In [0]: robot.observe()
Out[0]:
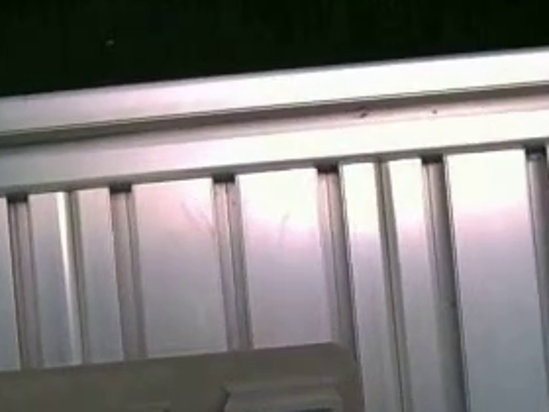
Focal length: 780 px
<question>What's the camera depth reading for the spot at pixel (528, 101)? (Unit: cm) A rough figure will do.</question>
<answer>30</answer>
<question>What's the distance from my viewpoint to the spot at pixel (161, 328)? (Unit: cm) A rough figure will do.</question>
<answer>29</answer>
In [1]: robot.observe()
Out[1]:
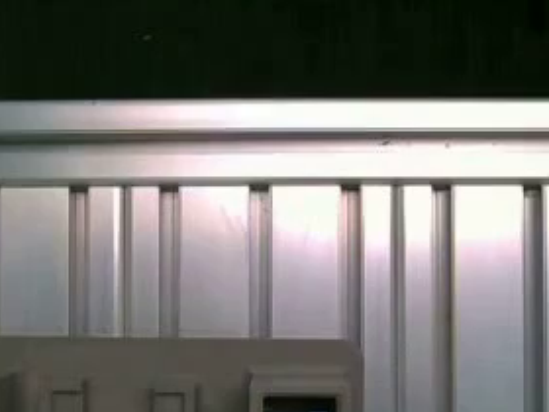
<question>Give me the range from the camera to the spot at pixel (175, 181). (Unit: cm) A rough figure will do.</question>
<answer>34</answer>
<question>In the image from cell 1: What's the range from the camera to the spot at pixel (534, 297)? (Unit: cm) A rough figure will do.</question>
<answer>34</answer>
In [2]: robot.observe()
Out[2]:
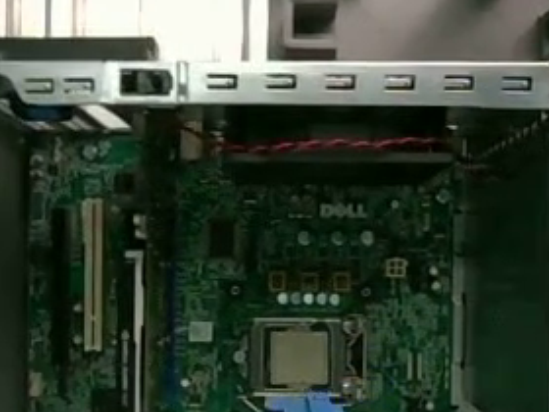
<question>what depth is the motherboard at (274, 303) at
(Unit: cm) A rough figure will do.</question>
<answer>44</answer>
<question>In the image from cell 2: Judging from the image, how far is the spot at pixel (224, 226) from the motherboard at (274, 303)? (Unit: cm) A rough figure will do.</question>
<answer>5</answer>
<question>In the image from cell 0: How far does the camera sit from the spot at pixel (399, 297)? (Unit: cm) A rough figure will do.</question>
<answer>29</answer>
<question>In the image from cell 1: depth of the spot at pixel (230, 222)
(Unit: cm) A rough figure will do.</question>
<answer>34</answer>
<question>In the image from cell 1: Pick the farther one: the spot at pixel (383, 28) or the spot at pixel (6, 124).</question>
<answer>spot at pixel (383, 28)</answer>
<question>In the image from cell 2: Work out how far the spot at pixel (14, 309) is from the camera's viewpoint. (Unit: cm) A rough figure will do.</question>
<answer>41</answer>
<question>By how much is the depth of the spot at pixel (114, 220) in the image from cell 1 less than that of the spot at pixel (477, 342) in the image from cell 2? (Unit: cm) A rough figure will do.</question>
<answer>8</answer>
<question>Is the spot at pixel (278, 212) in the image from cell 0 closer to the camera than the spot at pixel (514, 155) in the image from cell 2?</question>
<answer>Yes.</answer>
